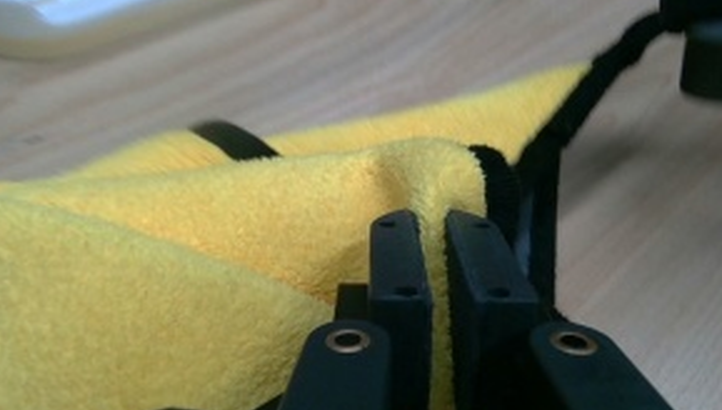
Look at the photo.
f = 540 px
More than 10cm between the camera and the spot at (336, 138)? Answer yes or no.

Yes.

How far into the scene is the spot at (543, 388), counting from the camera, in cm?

Approximately 6.1cm.

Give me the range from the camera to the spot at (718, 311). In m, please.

I'd say 0.173m.

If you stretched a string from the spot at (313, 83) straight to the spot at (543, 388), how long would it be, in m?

They're about 0.170m apart.

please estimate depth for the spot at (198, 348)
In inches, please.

Maybe 4.1in.

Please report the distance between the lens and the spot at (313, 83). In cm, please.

About 21.2cm.

